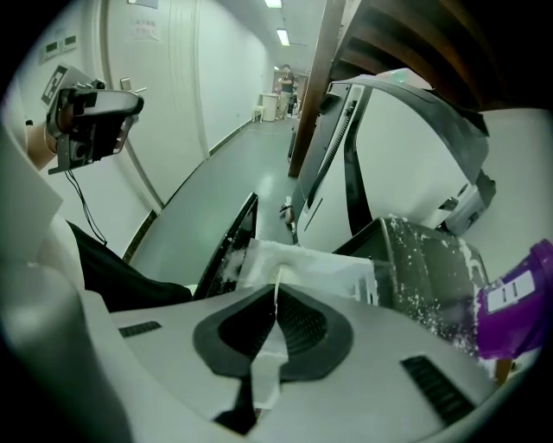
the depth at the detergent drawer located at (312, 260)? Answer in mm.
135 millimetres

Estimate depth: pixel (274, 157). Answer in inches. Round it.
76 inches

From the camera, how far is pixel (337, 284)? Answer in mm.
132 millimetres

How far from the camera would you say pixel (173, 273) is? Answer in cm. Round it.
80 centimetres

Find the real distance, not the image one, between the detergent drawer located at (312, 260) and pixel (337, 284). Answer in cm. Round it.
4 centimetres

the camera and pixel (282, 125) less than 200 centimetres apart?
No

